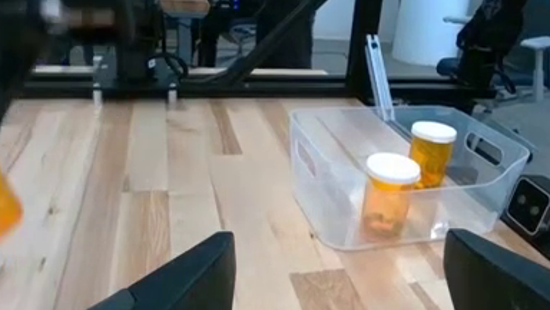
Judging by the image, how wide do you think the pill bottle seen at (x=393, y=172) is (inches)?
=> The real-world width of the pill bottle seen at (x=393, y=172) is close to 1.4 in.
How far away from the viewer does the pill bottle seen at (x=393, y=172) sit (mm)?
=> From where the picture was taken, the pill bottle seen at (x=393, y=172) is about 384 mm away.
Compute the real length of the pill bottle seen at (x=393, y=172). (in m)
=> Based on the photo, the length of the pill bottle seen at (x=393, y=172) is estimated at 0.074 m.
